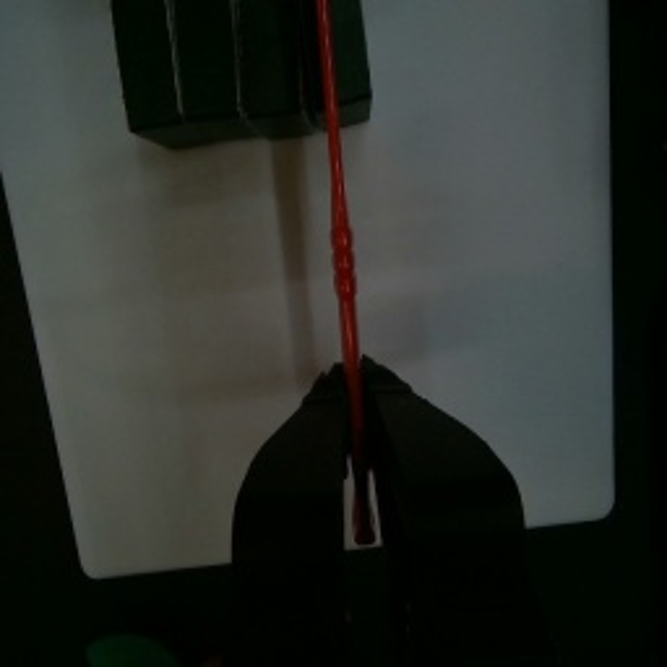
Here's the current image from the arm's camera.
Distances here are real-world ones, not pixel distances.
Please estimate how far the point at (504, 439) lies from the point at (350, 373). Approx. 0.104 metres.
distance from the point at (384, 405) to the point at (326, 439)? Approx. 0.019 metres.
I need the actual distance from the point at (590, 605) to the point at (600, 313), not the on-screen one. Approx. 0.108 metres.
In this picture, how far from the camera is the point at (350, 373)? Approx. 0.115 metres.
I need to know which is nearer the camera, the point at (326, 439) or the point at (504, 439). The point at (326, 439).
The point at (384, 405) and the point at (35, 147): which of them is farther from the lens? The point at (35, 147).
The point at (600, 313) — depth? Approx. 0.174 metres.
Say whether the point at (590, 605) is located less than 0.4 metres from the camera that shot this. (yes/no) Yes.
